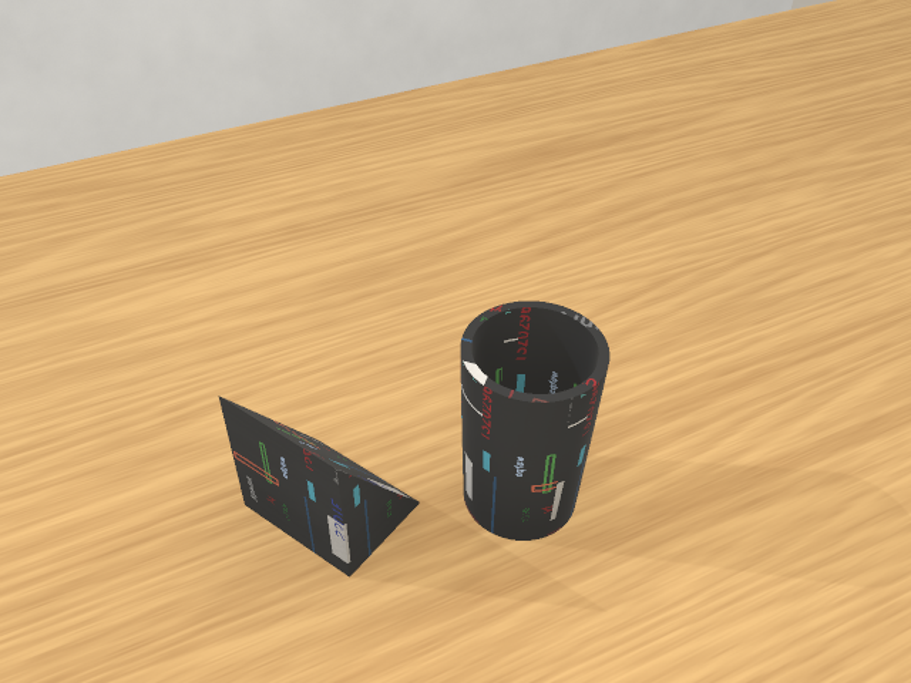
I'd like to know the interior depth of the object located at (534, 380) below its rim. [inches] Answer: 2
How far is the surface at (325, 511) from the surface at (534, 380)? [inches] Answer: 3
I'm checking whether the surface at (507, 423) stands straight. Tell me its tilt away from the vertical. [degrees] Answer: 2
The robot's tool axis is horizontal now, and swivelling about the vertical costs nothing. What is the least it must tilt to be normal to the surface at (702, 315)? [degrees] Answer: 90
